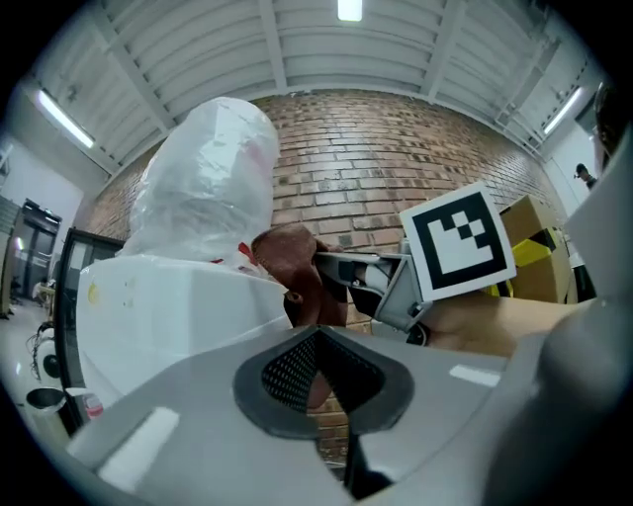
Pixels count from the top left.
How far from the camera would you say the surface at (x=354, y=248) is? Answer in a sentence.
From the viewpoint of this photo, the surface at (x=354, y=248) is 49.3 cm away.
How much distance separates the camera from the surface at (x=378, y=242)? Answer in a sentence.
In camera coordinates, the surface at (x=378, y=242) has a depth of 49.3 cm.
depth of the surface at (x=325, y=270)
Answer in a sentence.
The surface at (x=325, y=270) has a depth from the camera of 16.8 cm.
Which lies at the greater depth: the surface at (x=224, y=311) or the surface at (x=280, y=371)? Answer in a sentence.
Checking the surface at (x=224, y=311) against the surface at (x=280, y=371), the farther from the camera turns out to be the surface at (x=224, y=311).
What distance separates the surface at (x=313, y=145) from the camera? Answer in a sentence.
Measured from the camera, the surface at (x=313, y=145) is 65.4 cm away.
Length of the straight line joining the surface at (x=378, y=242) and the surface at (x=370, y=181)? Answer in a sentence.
From the surface at (x=378, y=242) to the surface at (x=370, y=181) it is 27.5 cm.
